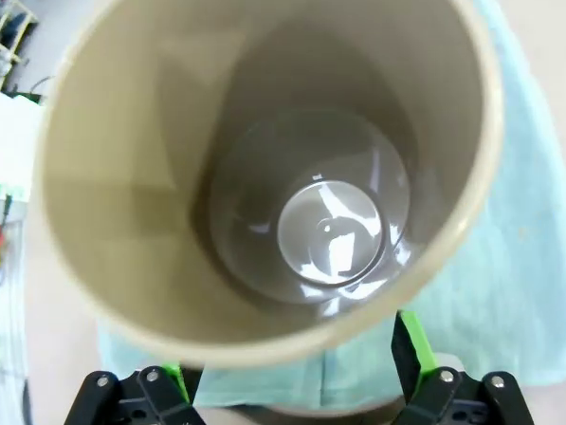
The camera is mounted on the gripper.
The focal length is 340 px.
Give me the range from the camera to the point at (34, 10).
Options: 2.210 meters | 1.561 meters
2.210 meters

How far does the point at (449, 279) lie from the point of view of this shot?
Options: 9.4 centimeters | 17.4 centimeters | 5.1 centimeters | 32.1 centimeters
17.4 centimeters

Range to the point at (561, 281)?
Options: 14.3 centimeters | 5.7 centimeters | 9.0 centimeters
14.3 centimeters

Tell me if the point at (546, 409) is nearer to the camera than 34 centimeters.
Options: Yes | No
Yes

